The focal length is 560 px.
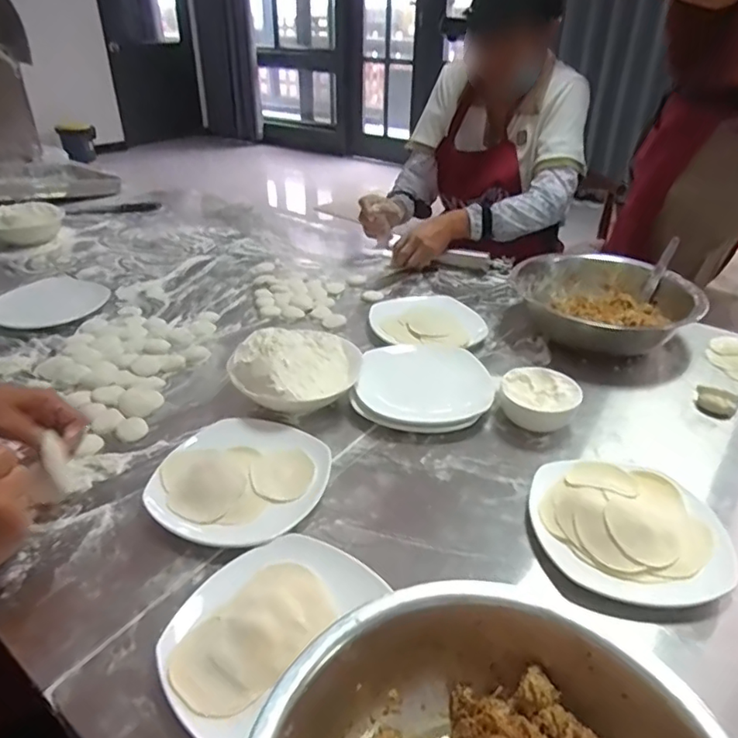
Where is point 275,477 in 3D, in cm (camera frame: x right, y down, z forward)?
(-10.7, 12.4, 64.3)

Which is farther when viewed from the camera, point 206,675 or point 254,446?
point 254,446

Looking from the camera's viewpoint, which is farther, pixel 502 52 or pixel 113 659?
pixel 502 52

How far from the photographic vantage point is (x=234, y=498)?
1.854 ft

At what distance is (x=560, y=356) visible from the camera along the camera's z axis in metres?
0.867

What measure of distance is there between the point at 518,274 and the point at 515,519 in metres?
0.508

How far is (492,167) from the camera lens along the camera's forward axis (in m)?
1.212

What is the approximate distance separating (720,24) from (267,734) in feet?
3.981

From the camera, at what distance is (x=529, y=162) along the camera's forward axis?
1182 mm

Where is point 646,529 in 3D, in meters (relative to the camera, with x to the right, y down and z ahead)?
(0.260, 0.150, 0.527)

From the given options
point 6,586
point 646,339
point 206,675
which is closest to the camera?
point 206,675

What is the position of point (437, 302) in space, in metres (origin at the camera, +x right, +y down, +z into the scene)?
(0.113, -0.109, 0.923)

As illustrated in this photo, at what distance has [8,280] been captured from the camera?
3.671 feet

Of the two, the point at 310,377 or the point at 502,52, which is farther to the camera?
the point at 502,52

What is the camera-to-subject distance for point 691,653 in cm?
46.2

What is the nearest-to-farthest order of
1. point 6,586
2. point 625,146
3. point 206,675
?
point 206,675
point 6,586
point 625,146

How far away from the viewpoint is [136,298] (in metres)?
1.021

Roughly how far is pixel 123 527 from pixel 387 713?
12.52 inches

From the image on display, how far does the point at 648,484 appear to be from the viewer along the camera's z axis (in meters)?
0.601

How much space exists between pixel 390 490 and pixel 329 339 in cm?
25.2

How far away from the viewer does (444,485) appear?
62.1 centimetres

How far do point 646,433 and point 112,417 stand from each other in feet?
2.197

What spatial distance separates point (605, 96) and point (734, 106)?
0.218 m
